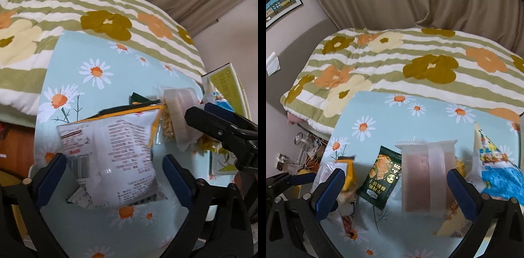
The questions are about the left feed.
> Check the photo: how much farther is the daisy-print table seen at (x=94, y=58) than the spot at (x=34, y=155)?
6.3 centimetres
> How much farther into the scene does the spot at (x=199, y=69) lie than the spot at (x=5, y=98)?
57.0 centimetres
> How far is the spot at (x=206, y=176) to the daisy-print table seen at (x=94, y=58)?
38.2 centimetres
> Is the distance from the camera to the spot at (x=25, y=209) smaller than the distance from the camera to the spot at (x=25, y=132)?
yep
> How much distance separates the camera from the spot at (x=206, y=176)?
29.3 centimetres
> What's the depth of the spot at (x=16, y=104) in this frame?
24.0 centimetres
